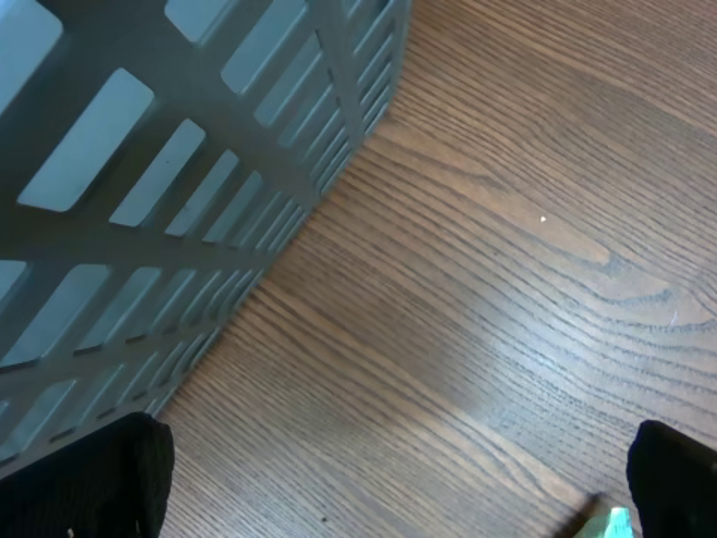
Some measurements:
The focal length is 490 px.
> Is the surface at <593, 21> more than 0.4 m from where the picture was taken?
No.
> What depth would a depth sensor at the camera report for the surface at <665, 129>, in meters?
0.269 m.
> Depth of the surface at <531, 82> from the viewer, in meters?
0.281 m.
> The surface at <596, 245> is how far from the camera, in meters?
0.270 m.
